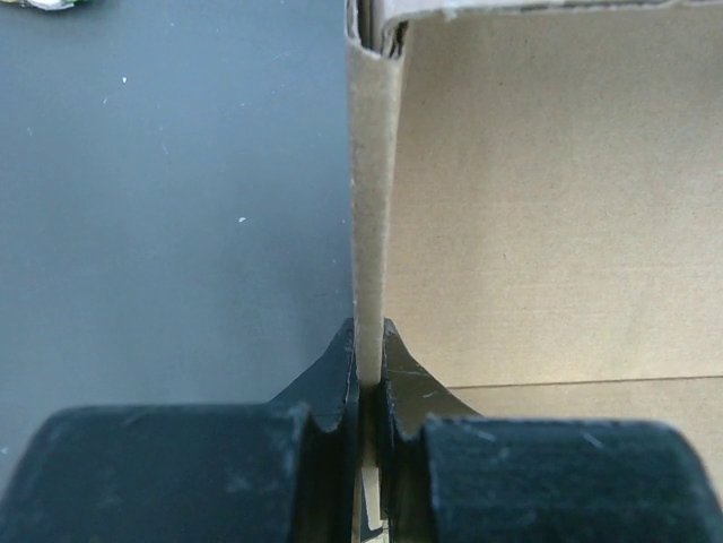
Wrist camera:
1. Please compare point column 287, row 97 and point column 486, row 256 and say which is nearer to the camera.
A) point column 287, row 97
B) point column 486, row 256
B)
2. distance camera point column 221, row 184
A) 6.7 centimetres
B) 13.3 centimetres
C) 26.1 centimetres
C)
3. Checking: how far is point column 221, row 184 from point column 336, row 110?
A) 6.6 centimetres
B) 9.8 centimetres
B)
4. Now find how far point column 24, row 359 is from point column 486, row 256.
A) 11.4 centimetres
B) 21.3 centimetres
B)
